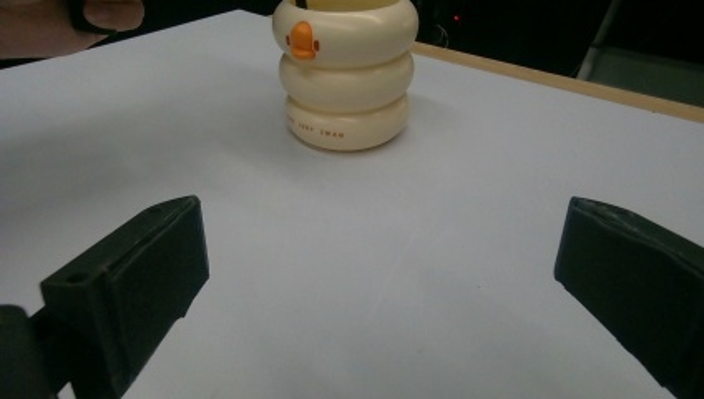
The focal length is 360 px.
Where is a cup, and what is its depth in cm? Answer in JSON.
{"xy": [346, 39], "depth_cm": 21.8}
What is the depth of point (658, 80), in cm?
129.0
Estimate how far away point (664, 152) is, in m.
0.273
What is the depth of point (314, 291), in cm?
18.4
